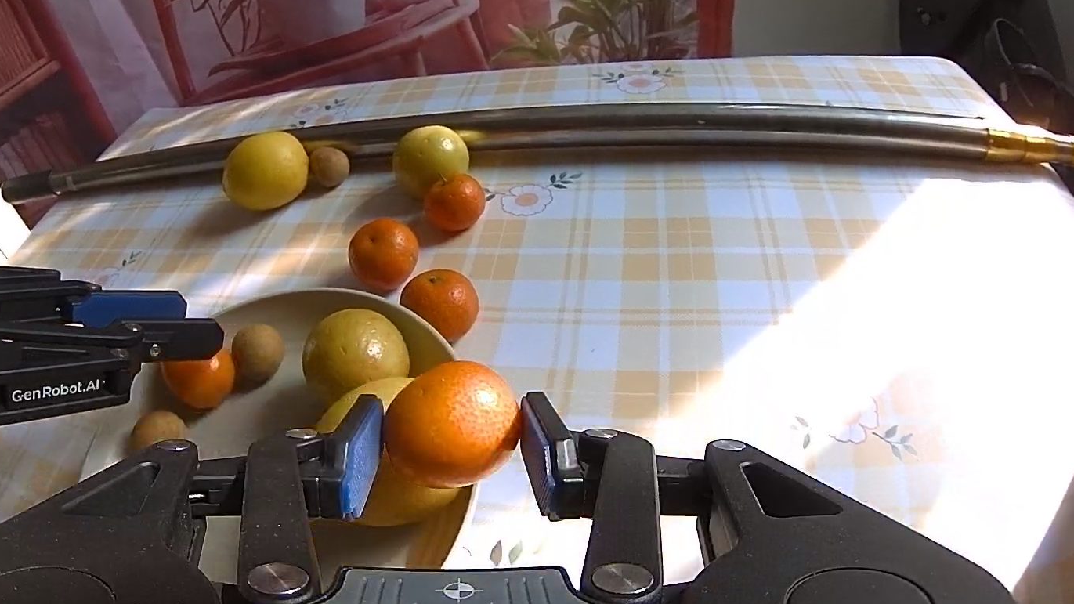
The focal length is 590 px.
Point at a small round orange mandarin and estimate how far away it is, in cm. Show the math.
Pixel: (452, 422)
Edge pixels: (410, 468), (500, 376)
Size in the image = √((500 − 410)² + (468 − 376)²) = 129 px
Real size ≈ 3.1 cm
Depth = focal length × real size ÷ size in the image = 590 × 3.1 ÷ 129 = 14.2 cm
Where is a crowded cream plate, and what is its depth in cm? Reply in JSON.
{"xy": [432, 342], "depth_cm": 25.1}
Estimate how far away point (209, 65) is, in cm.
68.8
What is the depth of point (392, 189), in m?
0.389
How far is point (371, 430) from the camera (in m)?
0.122
